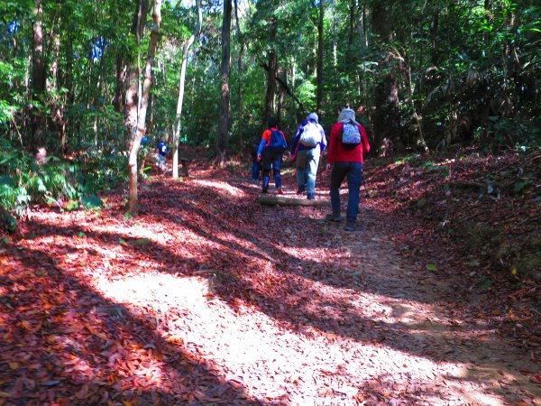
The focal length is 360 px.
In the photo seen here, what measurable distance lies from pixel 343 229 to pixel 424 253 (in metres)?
1.62

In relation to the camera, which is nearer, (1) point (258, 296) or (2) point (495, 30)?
(1) point (258, 296)

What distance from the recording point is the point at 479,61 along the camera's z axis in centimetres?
996

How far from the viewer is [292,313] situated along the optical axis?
13.1ft

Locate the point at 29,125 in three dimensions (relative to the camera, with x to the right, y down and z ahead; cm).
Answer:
(-702, -224, 1049)

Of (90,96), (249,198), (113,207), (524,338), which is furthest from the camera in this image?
(90,96)

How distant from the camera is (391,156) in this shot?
1280 cm

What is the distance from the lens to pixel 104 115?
10852 millimetres

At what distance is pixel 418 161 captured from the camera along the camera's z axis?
34.0 ft

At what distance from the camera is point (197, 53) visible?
21781mm

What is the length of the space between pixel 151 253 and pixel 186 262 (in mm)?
450

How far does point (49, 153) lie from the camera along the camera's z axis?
10.4 meters

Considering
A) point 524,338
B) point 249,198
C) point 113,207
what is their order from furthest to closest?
point 249,198
point 113,207
point 524,338

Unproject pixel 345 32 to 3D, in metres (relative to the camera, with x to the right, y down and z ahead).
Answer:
(5.49, -12.47, 26.31)

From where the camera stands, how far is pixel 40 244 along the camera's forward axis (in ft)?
13.7

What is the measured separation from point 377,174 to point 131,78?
9580mm

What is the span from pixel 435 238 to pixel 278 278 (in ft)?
9.49

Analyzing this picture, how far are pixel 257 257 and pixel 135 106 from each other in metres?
11.4

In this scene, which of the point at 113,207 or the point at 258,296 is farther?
the point at 113,207

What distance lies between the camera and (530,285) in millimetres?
3932

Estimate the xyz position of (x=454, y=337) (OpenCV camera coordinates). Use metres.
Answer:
(1.81, 1.32, 3.54)

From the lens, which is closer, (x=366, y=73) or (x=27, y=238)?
(x=27, y=238)

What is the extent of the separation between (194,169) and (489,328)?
20083mm
